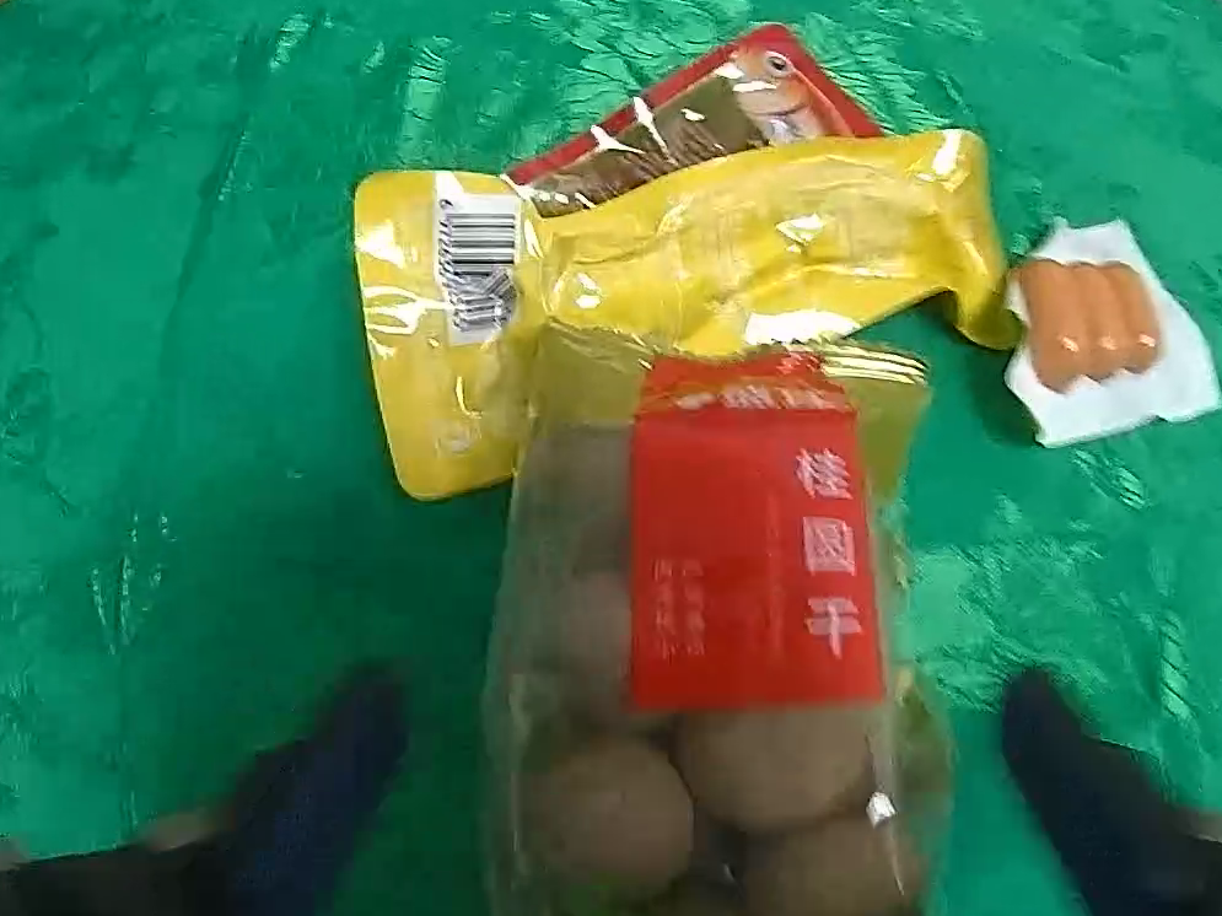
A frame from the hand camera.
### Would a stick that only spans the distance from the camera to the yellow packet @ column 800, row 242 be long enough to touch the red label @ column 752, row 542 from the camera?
yes

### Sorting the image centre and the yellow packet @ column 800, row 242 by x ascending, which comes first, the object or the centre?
the centre

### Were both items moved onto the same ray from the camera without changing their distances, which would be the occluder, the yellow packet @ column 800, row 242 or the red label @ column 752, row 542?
the red label

